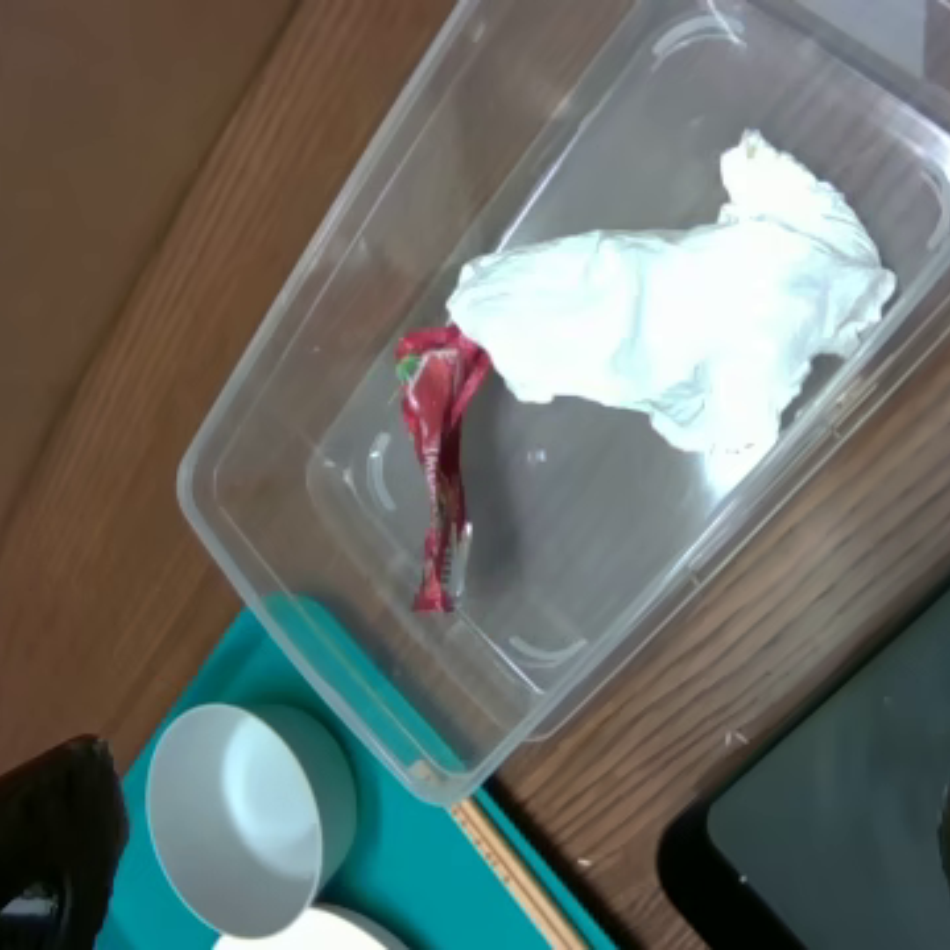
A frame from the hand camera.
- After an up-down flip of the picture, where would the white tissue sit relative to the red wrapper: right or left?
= right
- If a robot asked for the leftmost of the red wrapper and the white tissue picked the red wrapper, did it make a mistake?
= no
